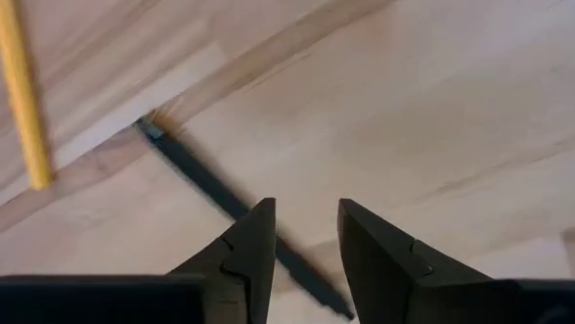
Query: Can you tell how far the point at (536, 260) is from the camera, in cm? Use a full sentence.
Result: The distance between the lens and the point at (536, 260) is 14.8 centimetres.
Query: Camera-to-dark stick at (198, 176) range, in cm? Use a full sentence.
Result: The dark stick at (198, 176) is at a depth of 14.2 centimetres.
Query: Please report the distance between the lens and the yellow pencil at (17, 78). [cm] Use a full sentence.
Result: In camera coordinates, the yellow pencil at (17, 78) has a depth of 12.8 centimetres.
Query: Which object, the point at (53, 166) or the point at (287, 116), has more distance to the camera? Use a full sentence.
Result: Looking at the point at (53, 166) and the point at (287, 116), the one further back is the point at (53, 166).
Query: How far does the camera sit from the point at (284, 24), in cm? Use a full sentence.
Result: The depth at the point at (284, 24) is 11.1 centimetres.
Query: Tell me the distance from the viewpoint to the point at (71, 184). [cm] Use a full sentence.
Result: The camera is separated from the point at (71, 184) by 15.4 centimetres.
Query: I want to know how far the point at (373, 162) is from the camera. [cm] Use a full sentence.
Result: Along the camera's viewing axis, the point at (373, 162) is 13.2 centimetres out.
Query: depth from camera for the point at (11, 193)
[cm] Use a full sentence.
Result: The photo places the point at (11, 193) at a depth of 16.0 centimetres.
